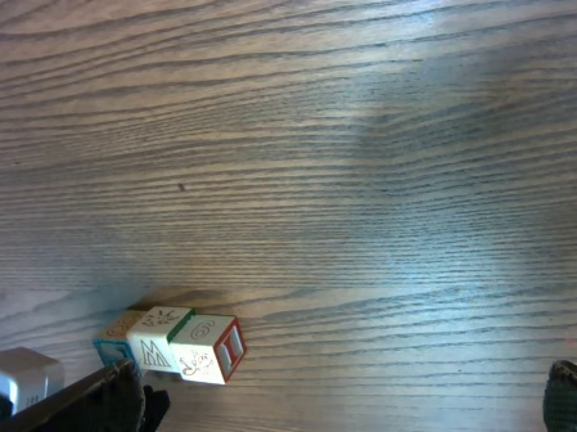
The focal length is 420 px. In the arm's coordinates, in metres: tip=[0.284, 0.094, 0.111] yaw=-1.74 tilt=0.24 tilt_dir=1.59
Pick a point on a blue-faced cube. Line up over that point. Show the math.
Blue-faced cube: at (157, 327)
Where the gripper would land: (402, 191)
Gap right in the image ≈ -0.141 m
Gap up in the image ≈ -0.096 m
Image right, in the arm's axes = (cos(yaw), sin(yaw)) = (cos(-1.74), sin(-1.74)) = (-0.168, -0.986)
Image up, in the arm's axes = (-sin(yaw), cos(yaw)) = (0.986, -0.168)
Move = gap right × image right + gap up × image up = -0.141 × (-0.168, -0.986) + (-0.096) × (0.986, -0.168) = (-0.071, 0.155) m
New position = tip + move = (0.284, 0.094) + (-0.071, 0.155) = (0.213, 0.249) m
Length of the move = √((-0.071)² + 0.155²) = 0.170 m
Lined up before the move (within 0.02 m)? 0.170 ≥ 0.02, so no
